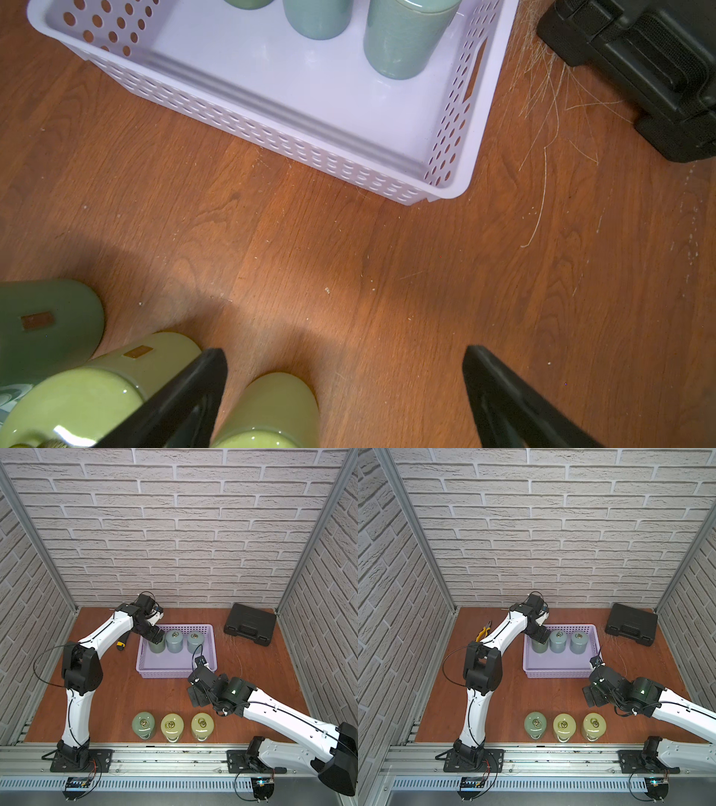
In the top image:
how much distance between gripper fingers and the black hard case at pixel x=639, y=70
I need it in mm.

392 mm

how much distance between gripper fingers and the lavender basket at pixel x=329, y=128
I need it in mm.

223 mm

